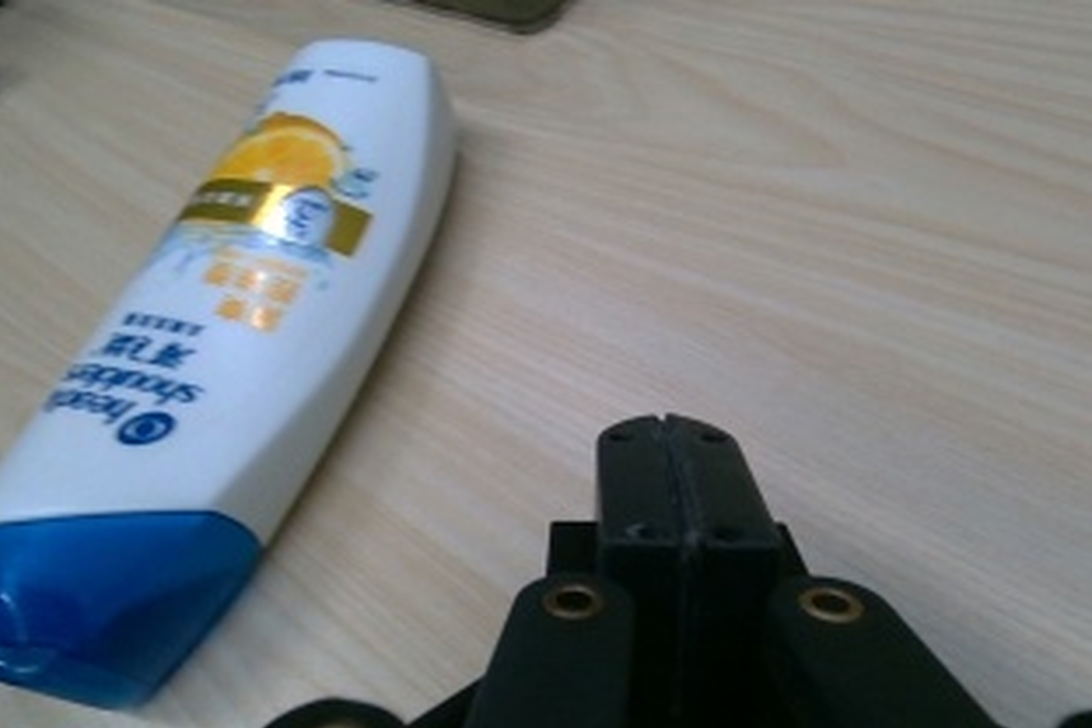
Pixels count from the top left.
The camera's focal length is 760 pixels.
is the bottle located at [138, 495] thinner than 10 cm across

Yes

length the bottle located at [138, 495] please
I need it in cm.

16.2 cm end to end.

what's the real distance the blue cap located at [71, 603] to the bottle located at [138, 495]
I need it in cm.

Close to 2.1 cm.

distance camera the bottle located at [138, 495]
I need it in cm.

The bottle located at [138, 495] sits about 13.8 cm away.

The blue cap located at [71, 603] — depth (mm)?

Roughly 131 mm from the viewpoint.

